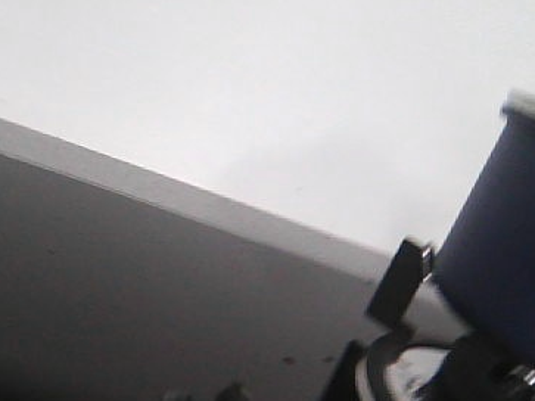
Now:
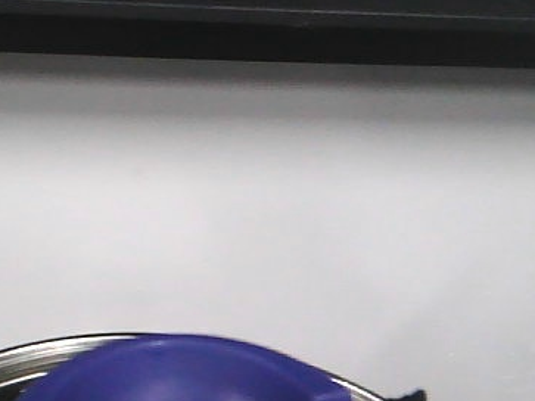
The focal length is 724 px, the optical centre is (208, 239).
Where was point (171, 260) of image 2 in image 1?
out of view
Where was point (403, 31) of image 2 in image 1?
out of view
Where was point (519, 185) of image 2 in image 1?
out of view
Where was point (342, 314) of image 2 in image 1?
[423, 79]
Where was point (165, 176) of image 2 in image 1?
out of view
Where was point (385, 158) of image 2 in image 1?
out of view
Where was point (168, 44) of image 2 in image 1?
out of view
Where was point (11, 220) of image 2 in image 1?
out of view
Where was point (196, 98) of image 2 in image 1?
out of view
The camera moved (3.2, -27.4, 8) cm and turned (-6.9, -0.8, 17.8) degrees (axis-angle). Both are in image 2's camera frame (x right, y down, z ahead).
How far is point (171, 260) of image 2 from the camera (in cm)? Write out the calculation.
In image 1: out of view, so can't triangulate
Estimated depth ≈ 40.9 cm
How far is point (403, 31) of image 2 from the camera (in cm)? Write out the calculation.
In image 1: out of view, so can't triangulate
Estimated depth ≈ 29.6 cm
